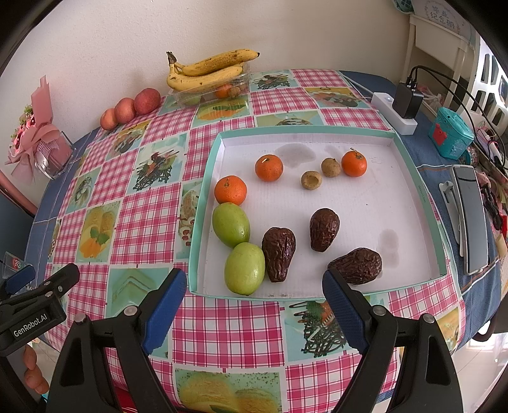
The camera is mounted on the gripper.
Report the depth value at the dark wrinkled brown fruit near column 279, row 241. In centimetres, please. The dark wrinkled brown fruit near column 279, row 241 appears at a camera distance of 18.9 cm.
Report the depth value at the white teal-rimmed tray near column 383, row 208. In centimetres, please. The white teal-rimmed tray near column 383, row 208 appears at a camera distance of 21.4 cm.
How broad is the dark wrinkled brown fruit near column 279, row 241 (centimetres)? The real width of the dark wrinkled brown fruit near column 279, row 241 is roughly 2.9 cm.
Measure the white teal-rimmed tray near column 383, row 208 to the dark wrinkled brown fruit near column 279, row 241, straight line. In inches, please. The distance separating the white teal-rimmed tray near column 383, row 208 and the dark wrinkled brown fruit near column 279, row 241 is roughly 6.0 in.
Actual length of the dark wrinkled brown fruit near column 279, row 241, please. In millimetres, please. The estimate for the length of the dark wrinkled brown fruit near column 279, row 241 is 54 mm.
